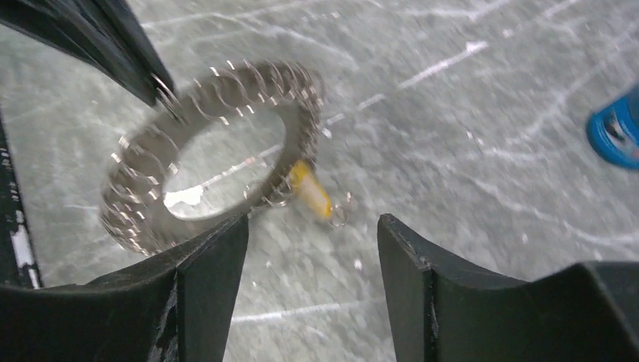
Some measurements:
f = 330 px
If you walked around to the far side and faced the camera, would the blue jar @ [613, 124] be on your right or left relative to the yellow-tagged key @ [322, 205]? left
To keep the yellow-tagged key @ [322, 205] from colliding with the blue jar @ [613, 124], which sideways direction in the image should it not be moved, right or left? right
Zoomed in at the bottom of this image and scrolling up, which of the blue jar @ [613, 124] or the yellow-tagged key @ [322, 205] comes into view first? the yellow-tagged key
